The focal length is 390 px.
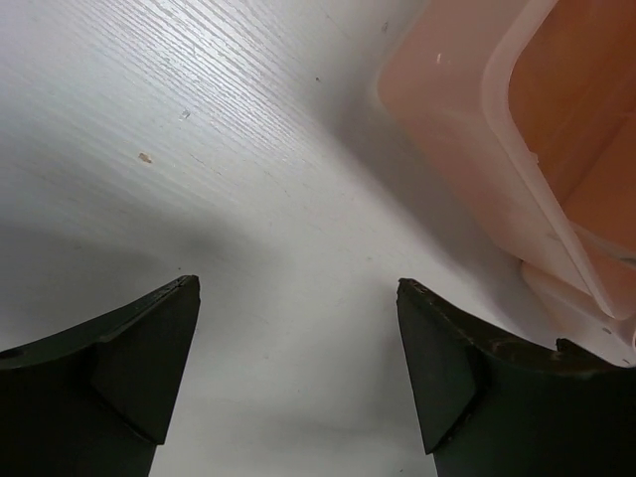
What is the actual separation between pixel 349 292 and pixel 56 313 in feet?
0.578

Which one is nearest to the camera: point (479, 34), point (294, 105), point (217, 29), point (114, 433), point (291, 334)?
point (114, 433)

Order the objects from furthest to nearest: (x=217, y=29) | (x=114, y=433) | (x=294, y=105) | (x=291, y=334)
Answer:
1. (x=291, y=334)
2. (x=294, y=105)
3. (x=217, y=29)
4. (x=114, y=433)

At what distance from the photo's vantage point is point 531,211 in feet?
0.634

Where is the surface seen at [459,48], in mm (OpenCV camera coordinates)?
(63, -82, 163)

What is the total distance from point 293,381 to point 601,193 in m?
0.283

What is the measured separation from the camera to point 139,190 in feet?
0.636

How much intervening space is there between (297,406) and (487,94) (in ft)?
0.800

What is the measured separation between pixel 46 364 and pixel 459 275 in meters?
0.308

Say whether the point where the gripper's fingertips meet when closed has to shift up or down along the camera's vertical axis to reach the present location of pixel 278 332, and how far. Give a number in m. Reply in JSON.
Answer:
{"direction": "down", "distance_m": 0.043}

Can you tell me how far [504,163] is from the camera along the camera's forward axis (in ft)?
0.550

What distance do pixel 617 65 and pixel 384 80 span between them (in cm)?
23.9

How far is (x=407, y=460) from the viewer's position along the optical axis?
382 mm

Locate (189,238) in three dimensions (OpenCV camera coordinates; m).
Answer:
(-0.066, -0.002, 0.213)

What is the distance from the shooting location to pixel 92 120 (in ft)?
0.577

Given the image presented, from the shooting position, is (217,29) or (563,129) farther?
(563,129)

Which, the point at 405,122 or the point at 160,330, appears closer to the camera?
the point at 160,330

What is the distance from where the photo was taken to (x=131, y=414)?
96mm

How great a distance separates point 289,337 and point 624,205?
265mm

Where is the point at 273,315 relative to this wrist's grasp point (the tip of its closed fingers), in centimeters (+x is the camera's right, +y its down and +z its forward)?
(-1.9, 3.1, 10.5)

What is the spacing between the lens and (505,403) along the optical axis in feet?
0.219

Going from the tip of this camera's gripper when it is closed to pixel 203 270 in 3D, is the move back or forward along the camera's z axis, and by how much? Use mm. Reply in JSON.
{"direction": "forward", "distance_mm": 74}

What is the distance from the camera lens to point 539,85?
0.954 ft

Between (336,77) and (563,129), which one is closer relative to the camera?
(336,77)

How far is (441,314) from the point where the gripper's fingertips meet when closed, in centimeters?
6.1

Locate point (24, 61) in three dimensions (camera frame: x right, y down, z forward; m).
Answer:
(-0.118, -0.074, 0.159)

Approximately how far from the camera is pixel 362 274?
276 mm
